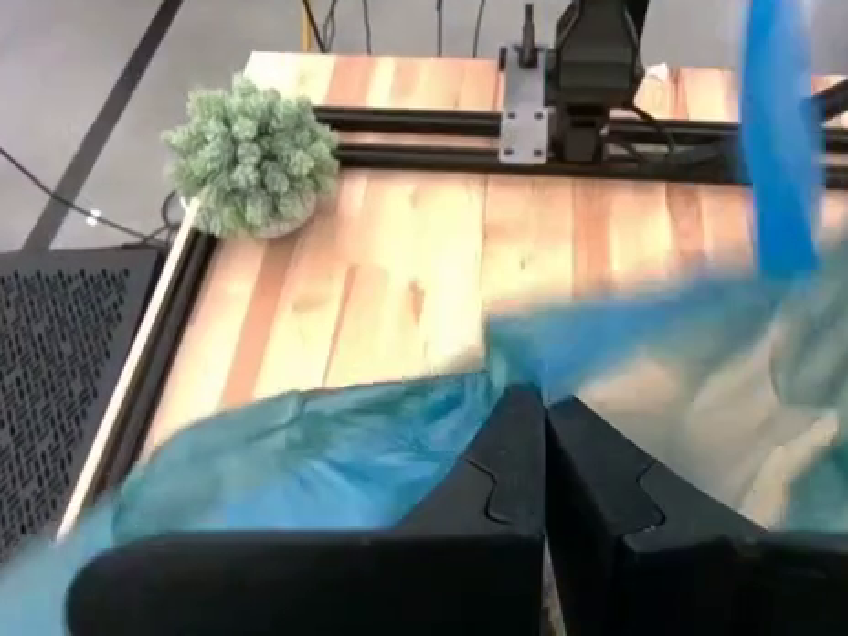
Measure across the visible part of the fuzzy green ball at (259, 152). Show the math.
Real size ≈ 14.0 cm
Endpoints: (178, 193), (319, 123)
Size in the image = sqrt((319 - 178)^2 + (193 - 123)^2) = 157 px
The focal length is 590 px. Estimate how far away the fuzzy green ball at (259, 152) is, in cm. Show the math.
Distance from the camera = focal length * real size / size in the image = 590 * 14.0 / 157 = 52.6 cm
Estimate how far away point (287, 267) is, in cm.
58.5
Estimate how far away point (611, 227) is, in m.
0.60
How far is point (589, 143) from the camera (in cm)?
60.1
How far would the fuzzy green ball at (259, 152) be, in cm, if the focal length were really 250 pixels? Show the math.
Distance from the camera = focal length * real size / size in the image = 250 * 14.0 / 157 = 22.3 cm
